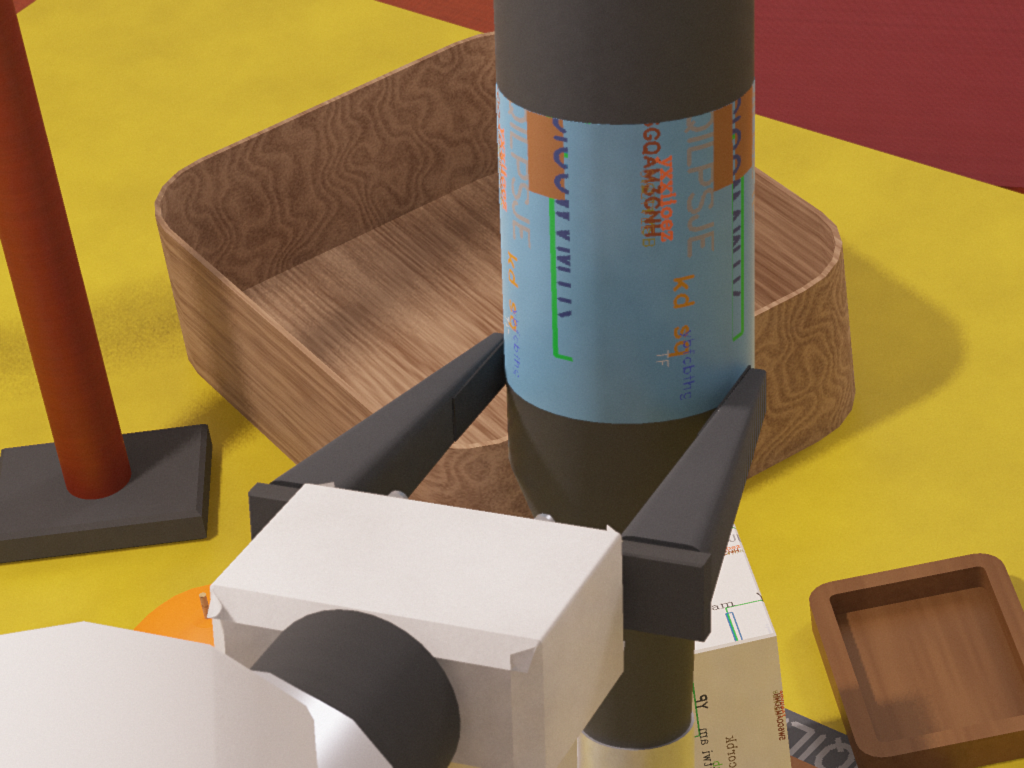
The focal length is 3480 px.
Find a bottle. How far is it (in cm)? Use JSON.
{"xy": [624, 282], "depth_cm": 79.9}
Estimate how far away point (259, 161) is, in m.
1.475
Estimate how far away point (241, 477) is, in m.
1.403
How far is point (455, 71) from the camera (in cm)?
151.2
